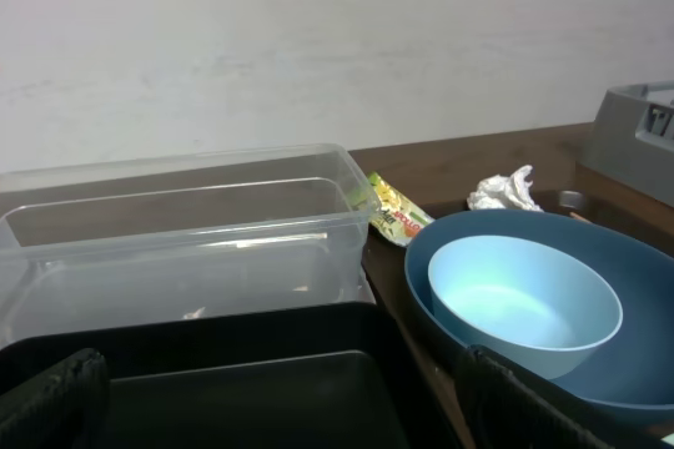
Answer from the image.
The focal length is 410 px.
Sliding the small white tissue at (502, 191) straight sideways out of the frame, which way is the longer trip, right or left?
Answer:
Left.
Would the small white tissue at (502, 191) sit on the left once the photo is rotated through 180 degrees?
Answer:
Yes.
